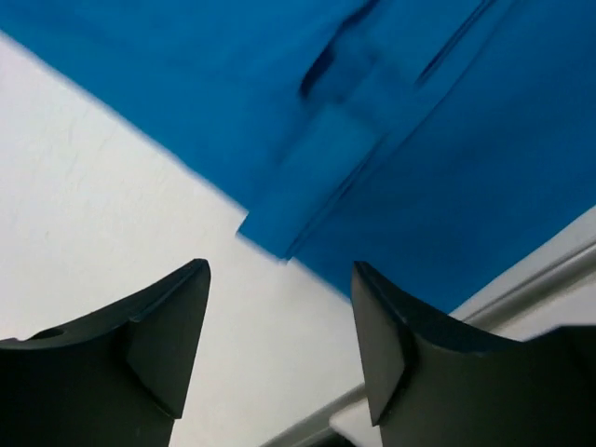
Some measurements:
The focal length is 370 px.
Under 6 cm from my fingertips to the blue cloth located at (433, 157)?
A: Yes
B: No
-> B: No
